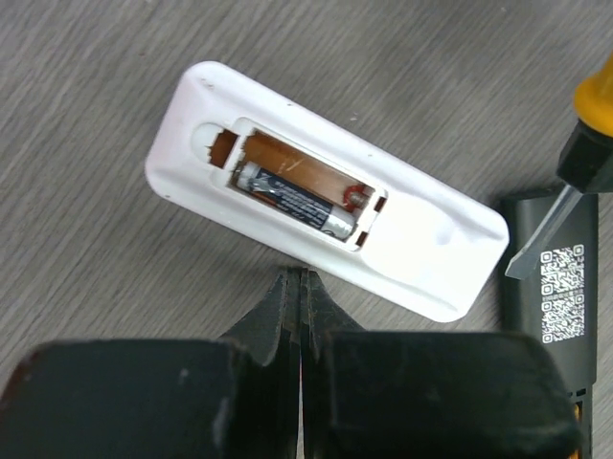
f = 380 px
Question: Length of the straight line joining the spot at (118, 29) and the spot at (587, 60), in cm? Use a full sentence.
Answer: The actual distance between the spot at (118, 29) and the spot at (587, 60) is close to 17.8 cm.

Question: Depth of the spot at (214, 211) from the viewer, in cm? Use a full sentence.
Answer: The spot at (214, 211) lies at roughly 12.8 cm from the camera.

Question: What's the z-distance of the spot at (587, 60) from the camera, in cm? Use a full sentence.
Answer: The depth of the spot at (587, 60) is 14.8 cm.

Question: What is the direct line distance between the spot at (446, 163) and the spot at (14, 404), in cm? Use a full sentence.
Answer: The 3D distance between the spot at (446, 163) and the spot at (14, 404) comes to 15.0 cm.

